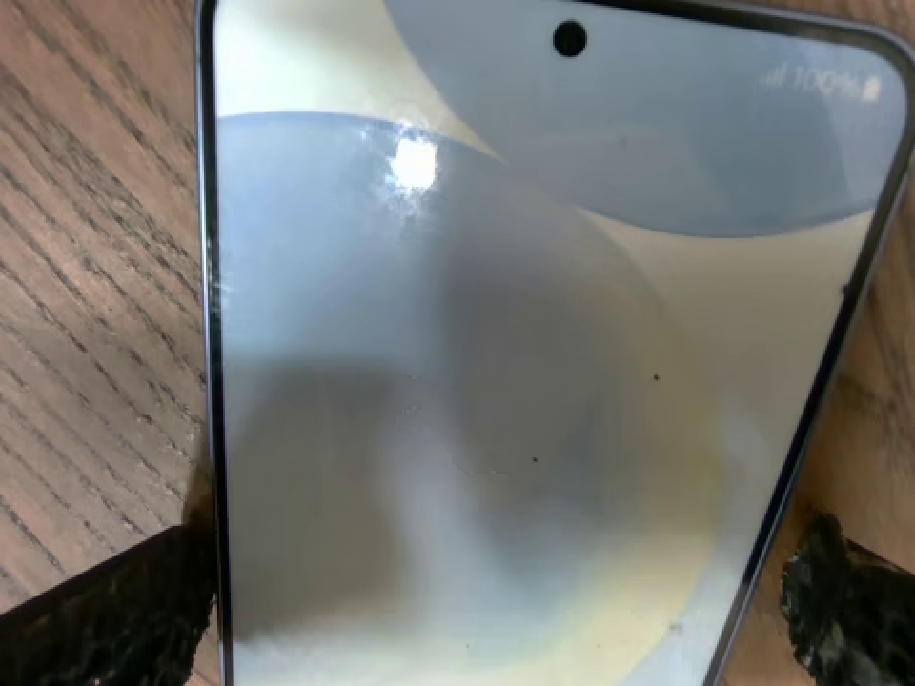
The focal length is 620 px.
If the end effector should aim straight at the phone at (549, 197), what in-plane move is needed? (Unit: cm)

That's 0.6 cm to the right and 5.5 cm up.

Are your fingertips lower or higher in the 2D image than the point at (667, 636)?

In the 2D image, the fingertips appear higher than the point at (667, 636).

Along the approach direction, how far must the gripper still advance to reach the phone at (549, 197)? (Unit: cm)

About 0.6 cm along the axis.

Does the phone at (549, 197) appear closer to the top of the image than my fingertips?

Yes.

